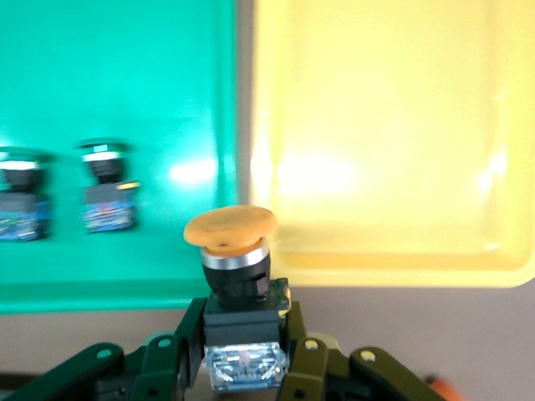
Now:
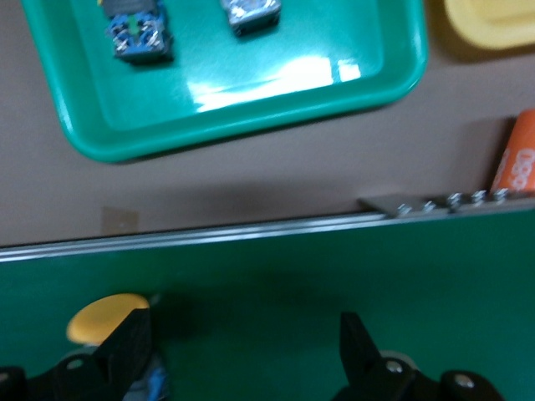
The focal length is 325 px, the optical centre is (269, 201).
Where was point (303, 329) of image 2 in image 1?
out of view
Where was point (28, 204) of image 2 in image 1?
out of view
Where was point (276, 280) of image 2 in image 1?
out of view
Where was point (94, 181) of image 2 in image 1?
out of view
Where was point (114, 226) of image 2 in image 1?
out of view
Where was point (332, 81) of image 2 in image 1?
[171, 276]
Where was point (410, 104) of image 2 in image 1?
hidden
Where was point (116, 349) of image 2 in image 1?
on the gripper
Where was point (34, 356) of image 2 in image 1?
out of view
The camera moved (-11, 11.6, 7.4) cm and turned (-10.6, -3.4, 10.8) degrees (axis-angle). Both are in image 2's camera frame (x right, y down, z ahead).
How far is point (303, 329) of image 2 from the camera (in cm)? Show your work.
Match in image 1: out of view, so can't triangulate
Depth ≈ 19.6 cm
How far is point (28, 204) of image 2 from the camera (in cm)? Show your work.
Match in image 1: out of view, so can't triangulate
Depth ≈ 25.3 cm
